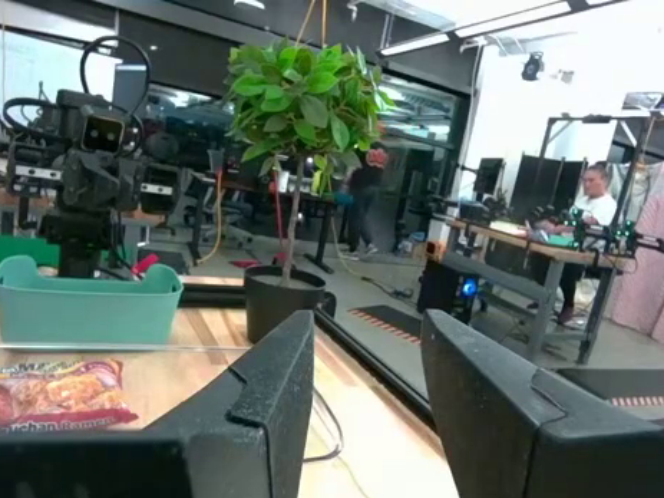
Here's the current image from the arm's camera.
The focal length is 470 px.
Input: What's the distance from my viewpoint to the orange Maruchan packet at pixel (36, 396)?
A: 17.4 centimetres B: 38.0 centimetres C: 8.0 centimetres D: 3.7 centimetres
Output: B
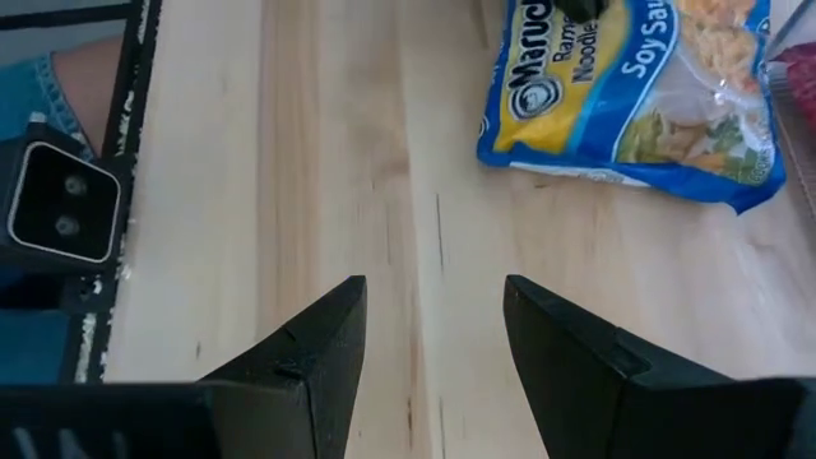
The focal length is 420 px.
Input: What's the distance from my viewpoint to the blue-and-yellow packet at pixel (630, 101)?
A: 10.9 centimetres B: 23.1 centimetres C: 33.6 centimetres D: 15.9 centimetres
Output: D
